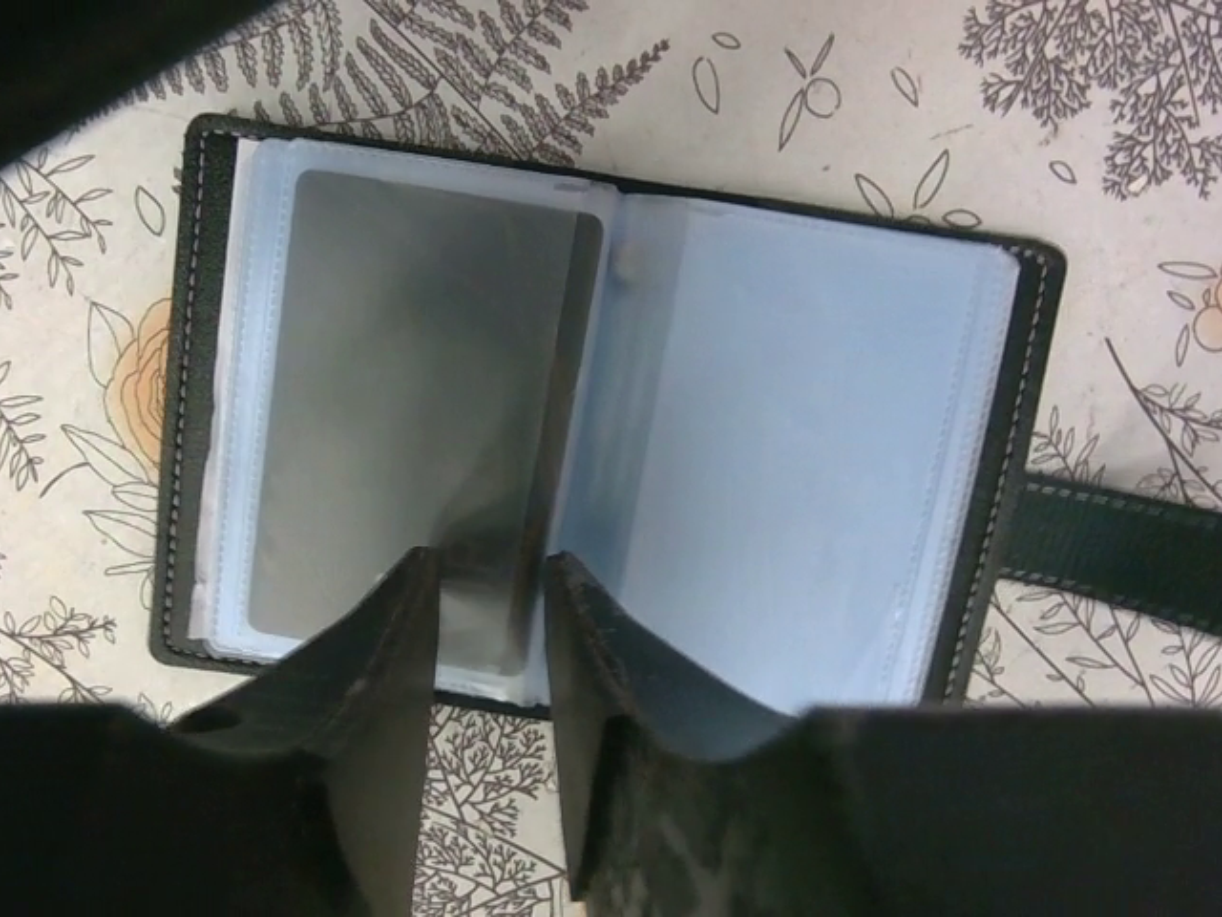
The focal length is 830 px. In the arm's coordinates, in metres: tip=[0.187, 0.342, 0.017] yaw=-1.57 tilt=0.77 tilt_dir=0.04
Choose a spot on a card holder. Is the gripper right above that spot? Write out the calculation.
Card holder: at (770, 354)
Where the gripper would land: (490, 566)
Offset right in the picture ~ 0.052 m
Offset up in the picture ~ 0.039 m
Picture right, in the arm's axes = (cos(yaw), sin(yaw)) = (cos(-1.57), sin(-1.57)) = (0.001, -1.000)
Picture up, in the arm's axes = (-sin(yaw), cos(yaw)) = (1.000, 0.001)
Move = offset right * picture right + offset up * picture up = 0.052 * (0.001, -1.000) + 0.039 * (1.000, 0.001) = (0.039, -0.052) m
New position = tip + move = (0.187, 0.342) + (0.039, -0.052) = (0.226, 0.290) m
Length of the move = sqrt(0.039**2 + (-0.052)**2) = 0.065 m
Lined up (within 0.02 m)? 0.065 >= 0.02, so no
